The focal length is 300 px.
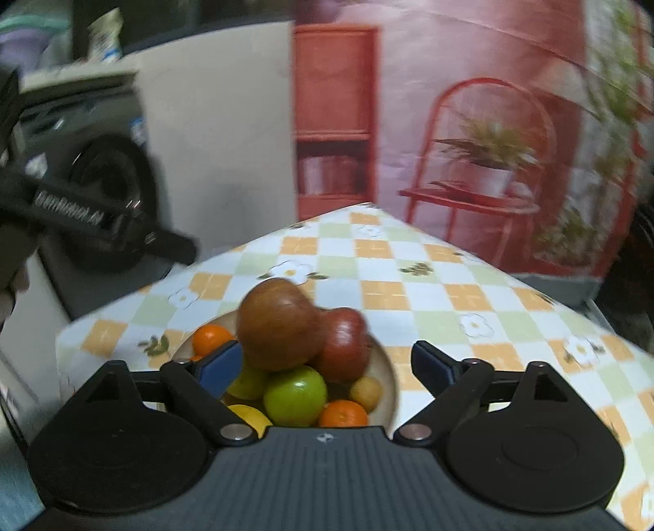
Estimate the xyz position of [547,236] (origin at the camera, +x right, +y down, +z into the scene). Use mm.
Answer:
(729, -105, 800)

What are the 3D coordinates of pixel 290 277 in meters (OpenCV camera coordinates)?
(-0.043, 0.010, 0.380)

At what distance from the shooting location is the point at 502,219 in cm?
78.1

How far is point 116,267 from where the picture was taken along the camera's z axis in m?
0.846

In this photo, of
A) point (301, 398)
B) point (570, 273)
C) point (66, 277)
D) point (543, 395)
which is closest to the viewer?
point (543, 395)

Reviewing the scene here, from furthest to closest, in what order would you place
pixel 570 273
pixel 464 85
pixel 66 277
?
pixel 570 273
pixel 66 277
pixel 464 85

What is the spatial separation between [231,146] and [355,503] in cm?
114.6

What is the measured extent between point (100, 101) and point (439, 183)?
1.078m

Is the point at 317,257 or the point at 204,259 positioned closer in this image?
the point at 317,257

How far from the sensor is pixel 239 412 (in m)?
0.171

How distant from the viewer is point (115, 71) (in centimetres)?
70.9

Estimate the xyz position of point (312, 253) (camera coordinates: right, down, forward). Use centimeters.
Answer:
(-1.9, -2.1, 42.8)

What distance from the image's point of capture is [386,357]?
0.787 feet

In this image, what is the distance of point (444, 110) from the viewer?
2.090 feet

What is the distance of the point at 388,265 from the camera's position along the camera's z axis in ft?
1.335

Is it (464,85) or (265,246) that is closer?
(265,246)

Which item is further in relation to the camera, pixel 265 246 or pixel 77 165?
pixel 77 165

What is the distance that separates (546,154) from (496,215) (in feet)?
0.830

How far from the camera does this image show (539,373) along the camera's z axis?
0.069m

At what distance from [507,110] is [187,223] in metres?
1.234

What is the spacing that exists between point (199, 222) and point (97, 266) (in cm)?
50.9

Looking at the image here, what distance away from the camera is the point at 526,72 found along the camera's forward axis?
1.772 feet

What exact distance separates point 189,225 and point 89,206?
1216 millimetres
